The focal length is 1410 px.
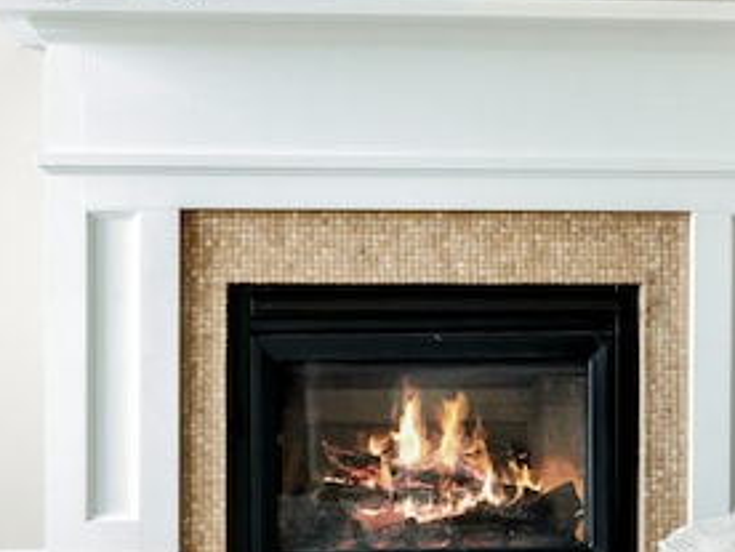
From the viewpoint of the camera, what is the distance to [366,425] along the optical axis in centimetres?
291

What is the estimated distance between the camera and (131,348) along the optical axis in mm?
2783

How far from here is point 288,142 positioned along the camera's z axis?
2770mm

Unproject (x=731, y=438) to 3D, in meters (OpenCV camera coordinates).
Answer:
(0.74, 0.33, 2.86)

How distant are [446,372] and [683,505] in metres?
0.55

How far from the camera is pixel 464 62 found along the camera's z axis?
9.13 feet

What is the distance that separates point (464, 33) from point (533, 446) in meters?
0.86

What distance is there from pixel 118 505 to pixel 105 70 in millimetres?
855

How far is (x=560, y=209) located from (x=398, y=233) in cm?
33

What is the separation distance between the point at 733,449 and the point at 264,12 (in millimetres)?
1287

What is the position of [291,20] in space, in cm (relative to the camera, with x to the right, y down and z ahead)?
(-14, -49, 267)

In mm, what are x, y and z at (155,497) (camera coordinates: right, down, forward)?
(-415, 433, 2771)

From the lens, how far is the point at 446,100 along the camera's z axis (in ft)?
9.14

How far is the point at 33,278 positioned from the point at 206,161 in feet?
2.11

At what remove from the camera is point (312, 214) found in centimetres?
280

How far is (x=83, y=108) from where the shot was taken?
2.74m

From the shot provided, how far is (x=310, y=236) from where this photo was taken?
9.18 ft

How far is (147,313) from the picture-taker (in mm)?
2764
